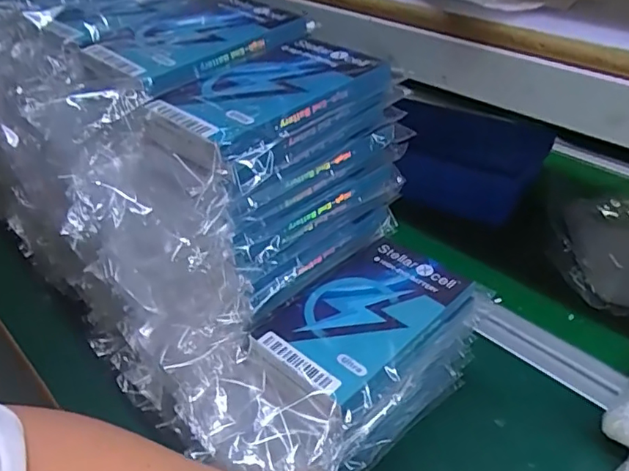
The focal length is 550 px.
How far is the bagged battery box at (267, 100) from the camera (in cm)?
31.6
